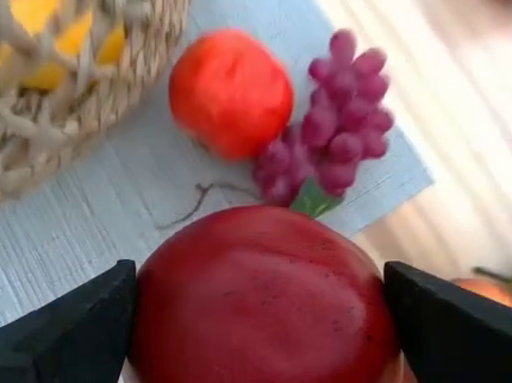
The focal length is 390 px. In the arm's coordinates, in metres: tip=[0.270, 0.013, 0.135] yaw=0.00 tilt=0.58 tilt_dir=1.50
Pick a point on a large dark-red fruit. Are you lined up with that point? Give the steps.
Large dark-red fruit: pixel (261, 314)
Spot straight below the gripper: (266, 275)
Gap right in the image ≈ -0.004 m
Gap up in the image ≈ -0.010 m
Image right, in the arm's axes = (cos(yaw), sin(yaw)) = (cos(0.00), sin(0.00)) = (1.000, 0.000)
Image up, in the arm's axes = (-sin(yaw), cos(yaw)) = (0.000, 1.000)
Move = gap right * image right + gap up * image up = -0.004 * (1.000, 0.000) + (-0.010) * (0.000, 1.000) = (-0.004, -0.010) m
Goal = tip + move = (0.270, 0.013) + (-0.004, -0.010) = (0.266, 0.003) m
Length of the move = sqrt((-0.004)^2 + (-0.010)^2) = 0.011 m
Lined up (within 0.02 m)? 0.011 < 0.02, so yes
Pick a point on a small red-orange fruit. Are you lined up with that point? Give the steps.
Small red-orange fruit: pixel (231, 90)
Spot straight below the gripper: (266, 275)
Gap right in the image ≈ -0.006 m
Gap up in the image ≈ 0.100 m
Image right, in the arm's axes = (cos(yaw), sin(yaw)) = (cos(0.00), sin(0.00)) = (1.000, 0.000)
Image up, in the arm's axes = (-sin(yaw), cos(yaw)) = (0.000, 1.000)
Move = gap right * image right + gap up * image up = -0.006 * (1.000, 0.000) + 0.100 * (0.000, 1.000) = (-0.006, 0.100) m
Goal = tip + move = (0.270, 0.013) + (-0.006, 0.100) = (0.264, 0.113) m
Length of the move = sqrt((-0.006)^2 + 0.100^2) = 0.100 m
Lined up (within 0.02 m)? 0.100 >= 0.02, so no
